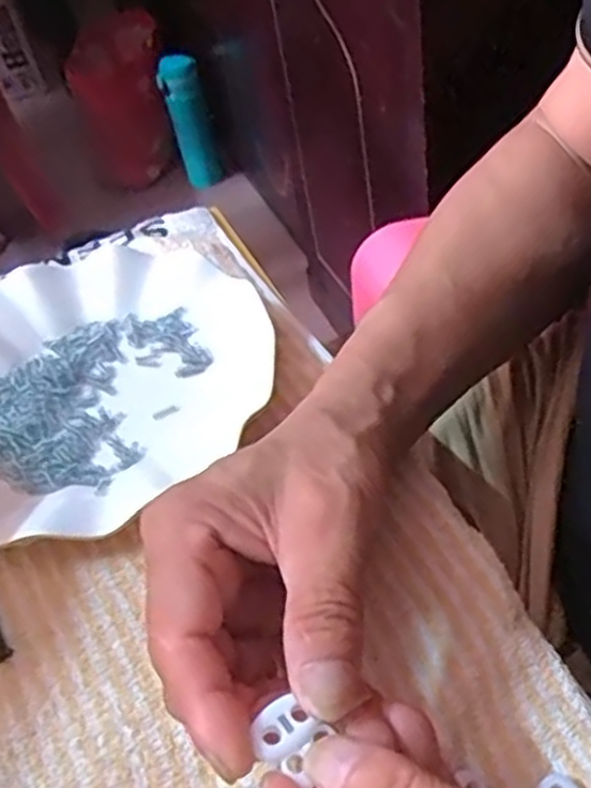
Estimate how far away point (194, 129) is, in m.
1.362
